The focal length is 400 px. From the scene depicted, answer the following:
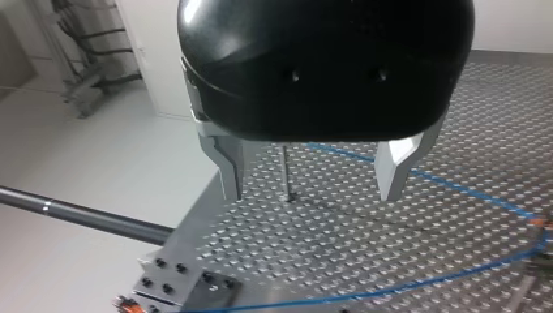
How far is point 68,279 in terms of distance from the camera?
4.596ft

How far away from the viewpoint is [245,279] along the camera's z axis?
48.2cm

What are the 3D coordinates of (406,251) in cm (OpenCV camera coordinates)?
(15.5, 10.2, 49.3)

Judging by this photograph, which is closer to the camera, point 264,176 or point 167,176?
point 264,176

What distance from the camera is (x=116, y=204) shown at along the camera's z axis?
1644 millimetres

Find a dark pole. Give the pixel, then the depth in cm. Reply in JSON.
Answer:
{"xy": [84, 218], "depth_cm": 63.1}

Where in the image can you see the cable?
(457, 187)

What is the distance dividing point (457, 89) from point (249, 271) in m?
0.53

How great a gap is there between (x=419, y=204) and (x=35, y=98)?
2.55m

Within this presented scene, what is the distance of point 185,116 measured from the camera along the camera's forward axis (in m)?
2.02

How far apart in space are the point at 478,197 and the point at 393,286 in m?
0.19

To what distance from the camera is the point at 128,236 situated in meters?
0.61

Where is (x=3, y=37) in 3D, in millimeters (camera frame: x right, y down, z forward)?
(-1676, -795, 2383)

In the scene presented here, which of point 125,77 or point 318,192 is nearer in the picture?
point 318,192

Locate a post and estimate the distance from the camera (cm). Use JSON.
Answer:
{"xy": [284, 172], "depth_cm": 54.3}

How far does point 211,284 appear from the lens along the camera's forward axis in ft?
1.56

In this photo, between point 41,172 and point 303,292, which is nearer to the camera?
point 303,292

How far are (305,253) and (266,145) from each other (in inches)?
9.28

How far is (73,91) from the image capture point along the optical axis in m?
2.04

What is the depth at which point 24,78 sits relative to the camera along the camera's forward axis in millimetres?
2555
